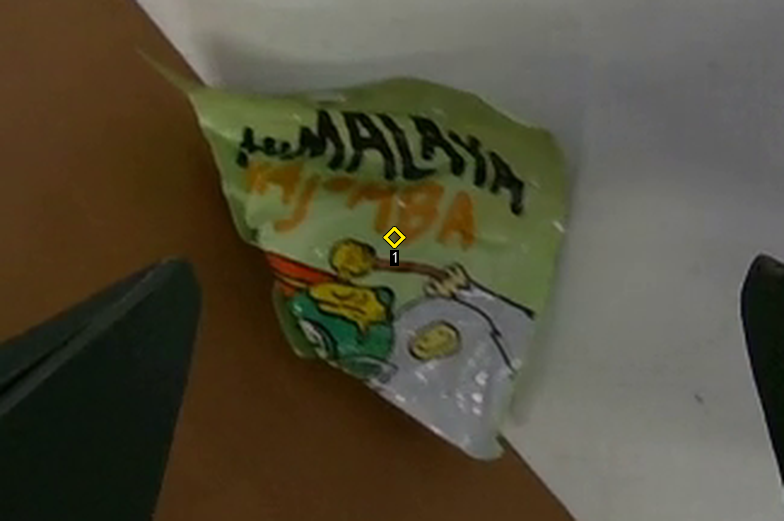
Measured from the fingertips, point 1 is 4cm away.
